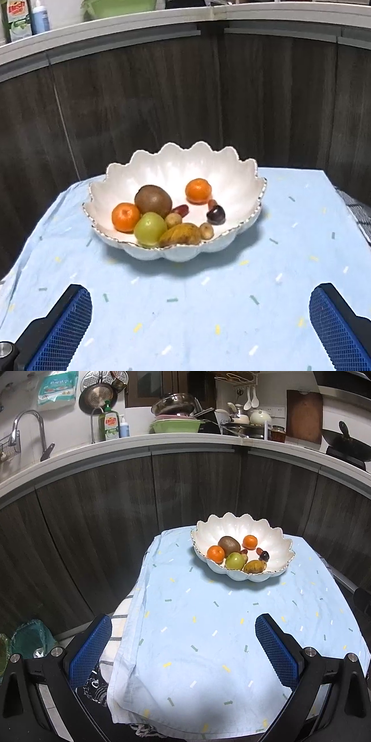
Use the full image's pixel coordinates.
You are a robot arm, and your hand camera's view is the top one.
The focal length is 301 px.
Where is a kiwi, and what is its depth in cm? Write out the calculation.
Position in the image: (151, 199)
Edge pixels: (134, 197), (172, 204)
Size in the image = sqrt((172 - 134)^2 + (204 - 197)^2) = 39 px
True size ≈ 6.2 cm
Depth = focal length * true size / size in the image = 301 * 6.2 / 39 = 47.9 cm
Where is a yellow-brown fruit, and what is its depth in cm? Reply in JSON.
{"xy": [179, 234], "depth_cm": 39.1}
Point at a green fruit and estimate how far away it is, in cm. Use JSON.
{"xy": [149, 229], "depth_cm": 41.5}
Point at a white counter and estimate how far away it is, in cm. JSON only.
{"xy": [146, 19], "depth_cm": 59.3}
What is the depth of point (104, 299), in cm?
36.8
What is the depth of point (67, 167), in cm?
67.7
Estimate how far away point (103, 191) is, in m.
0.493
